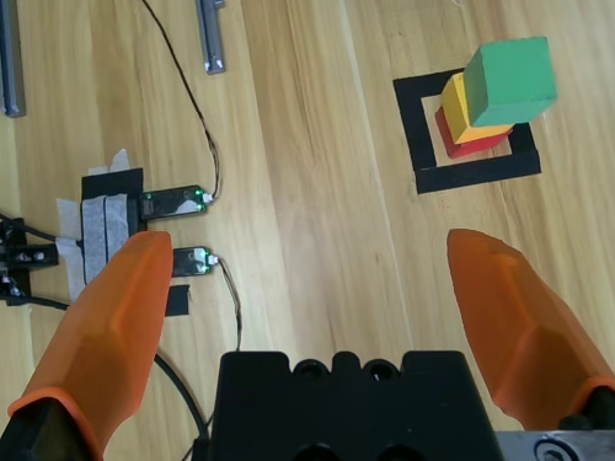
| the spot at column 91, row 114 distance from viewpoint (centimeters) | 42.4 |
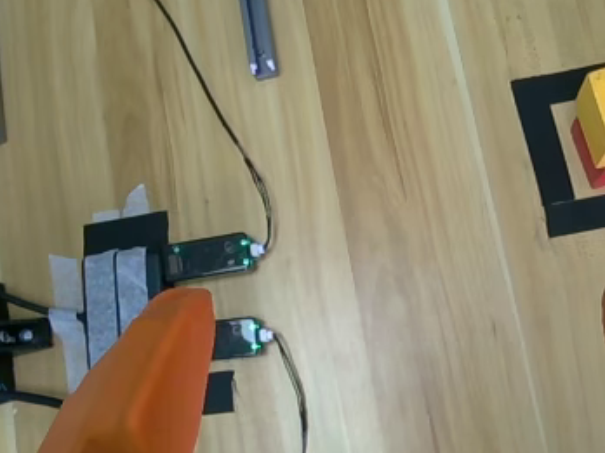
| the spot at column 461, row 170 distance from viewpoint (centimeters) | 41.1 |
